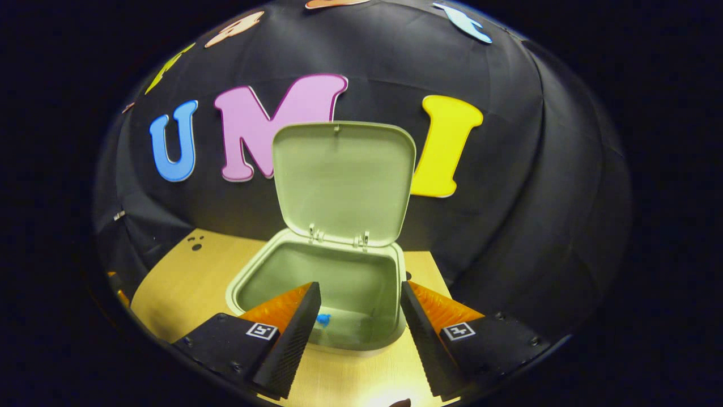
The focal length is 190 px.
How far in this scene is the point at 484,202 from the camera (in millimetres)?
464

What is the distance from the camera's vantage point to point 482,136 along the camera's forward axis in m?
0.350

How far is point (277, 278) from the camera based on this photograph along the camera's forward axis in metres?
0.264

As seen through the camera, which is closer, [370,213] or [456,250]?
[370,213]

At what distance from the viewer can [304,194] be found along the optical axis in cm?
25.0

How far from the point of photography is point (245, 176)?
0.412 meters

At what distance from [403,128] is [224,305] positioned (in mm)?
679

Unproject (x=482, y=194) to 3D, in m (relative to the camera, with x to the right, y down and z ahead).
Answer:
(0.354, -0.033, 0.449)

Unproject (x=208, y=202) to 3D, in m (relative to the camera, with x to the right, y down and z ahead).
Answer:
(-0.531, -0.012, 0.464)

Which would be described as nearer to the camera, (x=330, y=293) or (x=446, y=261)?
(x=330, y=293)

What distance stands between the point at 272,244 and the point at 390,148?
0.228m

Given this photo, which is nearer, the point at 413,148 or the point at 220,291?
the point at 413,148

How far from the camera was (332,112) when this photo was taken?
334 millimetres

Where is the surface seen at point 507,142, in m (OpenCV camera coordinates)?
(0.394, -0.193, 0.346)

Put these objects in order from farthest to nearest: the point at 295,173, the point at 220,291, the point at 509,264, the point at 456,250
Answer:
the point at 456,250 → the point at 509,264 → the point at 220,291 → the point at 295,173

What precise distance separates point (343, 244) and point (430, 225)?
33.9cm

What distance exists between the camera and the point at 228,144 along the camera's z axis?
1.163 ft

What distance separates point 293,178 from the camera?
238mm

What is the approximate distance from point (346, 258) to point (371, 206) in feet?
0.379

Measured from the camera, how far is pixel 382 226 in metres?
0.255

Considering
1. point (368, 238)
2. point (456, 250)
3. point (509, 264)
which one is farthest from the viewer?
point (456, 250)

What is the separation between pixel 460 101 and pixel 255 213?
661mm

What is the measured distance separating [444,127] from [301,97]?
31.9 cm
